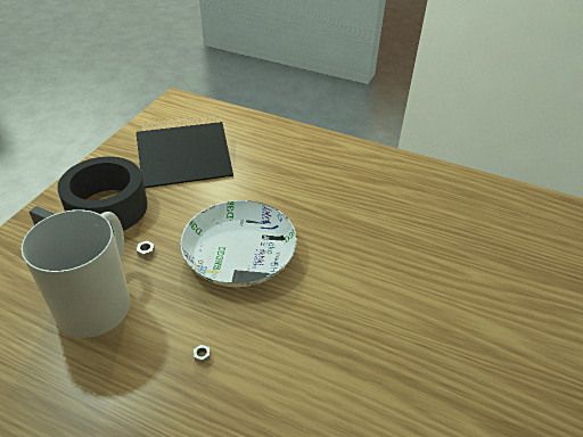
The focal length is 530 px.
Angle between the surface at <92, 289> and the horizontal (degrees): 89
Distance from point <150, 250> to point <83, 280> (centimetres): 14.3
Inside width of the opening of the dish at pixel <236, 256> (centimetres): 13.8
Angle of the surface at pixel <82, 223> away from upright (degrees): 0
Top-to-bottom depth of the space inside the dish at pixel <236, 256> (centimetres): 2.2
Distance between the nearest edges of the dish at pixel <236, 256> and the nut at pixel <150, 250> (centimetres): 3.8
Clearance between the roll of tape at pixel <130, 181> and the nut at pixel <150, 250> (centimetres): 4.2
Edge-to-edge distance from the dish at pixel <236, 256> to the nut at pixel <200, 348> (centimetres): 7.5
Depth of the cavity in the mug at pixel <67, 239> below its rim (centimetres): 10.5
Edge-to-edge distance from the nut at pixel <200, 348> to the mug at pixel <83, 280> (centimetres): 9.4
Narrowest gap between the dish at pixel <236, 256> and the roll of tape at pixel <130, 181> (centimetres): 7.6
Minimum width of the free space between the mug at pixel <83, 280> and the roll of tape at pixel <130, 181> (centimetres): 5.4
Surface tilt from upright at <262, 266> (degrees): 90
